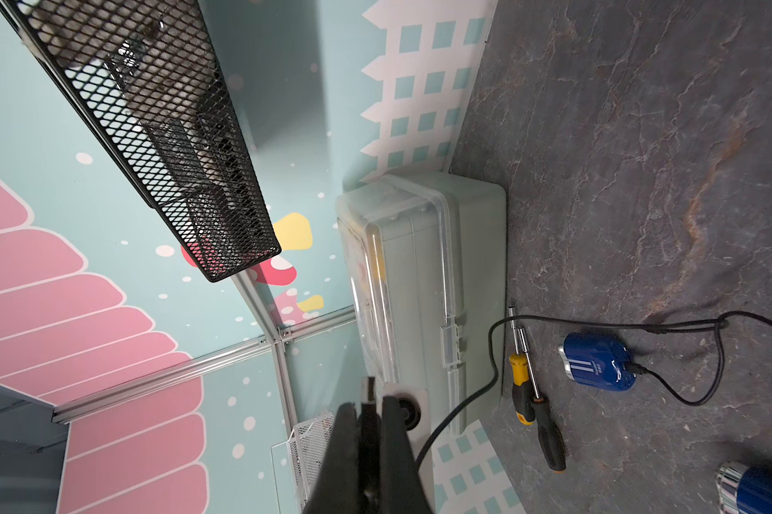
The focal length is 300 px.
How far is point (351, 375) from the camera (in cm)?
82.7
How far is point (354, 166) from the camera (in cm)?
53.6
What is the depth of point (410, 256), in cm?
41.2
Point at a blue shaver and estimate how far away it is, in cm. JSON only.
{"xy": [595, 356], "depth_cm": 33.0}
